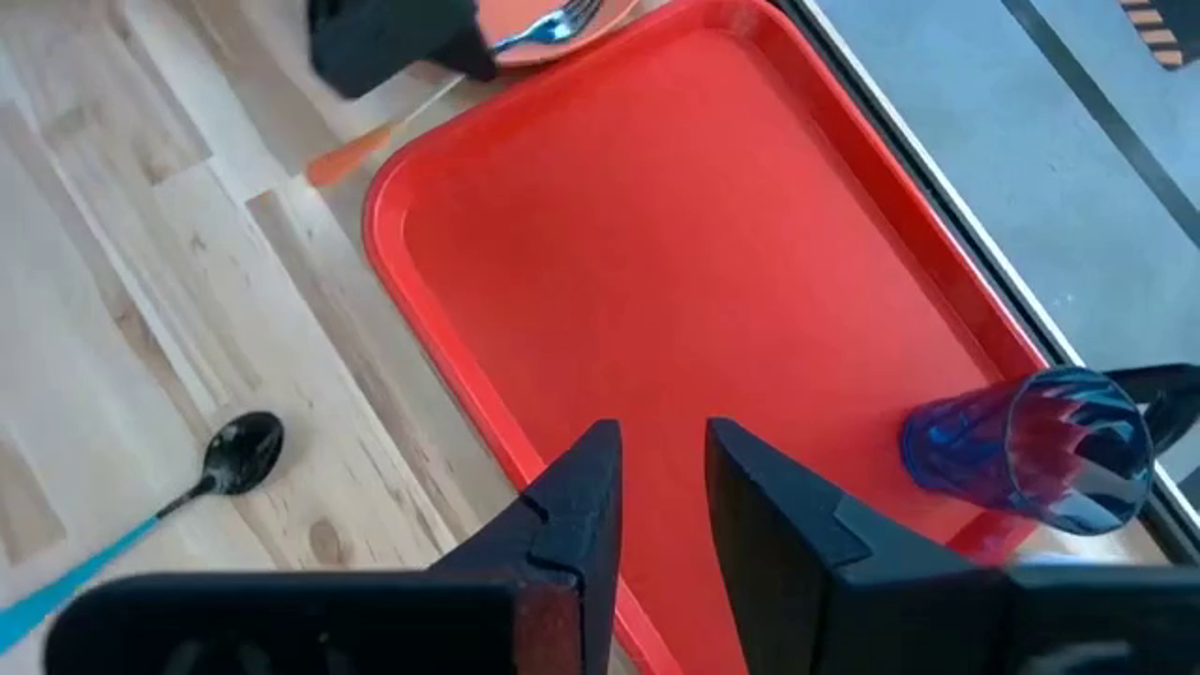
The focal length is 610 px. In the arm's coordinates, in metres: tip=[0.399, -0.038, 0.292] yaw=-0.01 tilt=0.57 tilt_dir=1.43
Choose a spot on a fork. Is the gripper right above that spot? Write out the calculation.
Fork: pixel (327, 171)
Spot straight below the gripper: (589, 461)
Gap right in the image ≈ -0.183 m
Gap up in the image ≈ 0.195 m
Image right, in the arm's axes = (cos(yaw), sin(yaw)) = (cos(-0.01), sin(-0.01)) = (1.000, -0.010)
Image up, in the arm's axes = (-sin(yaw), cos(yaw)) = (0.010, 1.000)
Move = gap right * image right + gap up * image up = -0.183 * (1.000, -0.010) + 0.195 * (0.010, 1.000) = (-0.181, 0.197) m
Target = tip + move = (0.399, -0.038) + (-0.181, 0.197) = (0.218, 0.159) m
Length of the move = sqrt((-0.181)^2 + 0.197^2) = 0.268 m
Lined up (within 0.02 m)? 0.268 >= 0.02, so no
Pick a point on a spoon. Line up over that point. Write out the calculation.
Spoon: pixel (244, 449)
Spot straight below the gripper: (589, 461)
Gap right in the image ≈ -0.205 m
Gap up in the image ≈ 0.007 m
Image right, in the arm's axes = (cos(yaw), sin(yaw)) = (cos(-0.01), sin(-0.01)) = (1.000, -0.010)
Image up, in the arm's axes = (-sin(yaw), cos(yaw)) = (0.010, 1.000)
Move = gap right * image right + gap up * image up = -0.205 * (1.000, -0.010) + 0.007 * (0.010, 1.000) = (-0.205, 0.009) m
Target = tip + move = (0.399, -0.038) + (-0.205, 0.009) = (0.194, -0.029) m
Length of the move = sqrt((-0.205)^2 + 0.009^2) = 0.205 m
Lined up already (within 0.02 m)? 0.205 >= 0.02, so no
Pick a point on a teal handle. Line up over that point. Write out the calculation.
Teal handle: pixel (27, 612)
Spot straight below the gripper: (589, 461)
Gap right in the image ≈ -0.325 m
Gap up in the image ≈ -0.085 m
Image right, in the arm's axes = (cos(yaw), sin(yaw)) = (cos(-0.01), sin(-0.01)) = (1.000, -0.010)
Image up, in the arm's axes = (-sin(yaw), cos(yaw)) = (0.010, 1.000)
Move = gap right * image right + gap up * image up = -0.325 * (1.000, -0.010) + (-0.085) * (0.010, 1.000) = (-0.326, -0.082) m
Target = tip + move = (0.399, -0.038) + (-0.326, -0.082) = (0.073, -0.120) m
Length of the move = sqrt((-0.326)^2 + (-0.082)^2) = 0.336 m
Lined up already (within 0.02 m)? 0.336 >= 0.02, so no
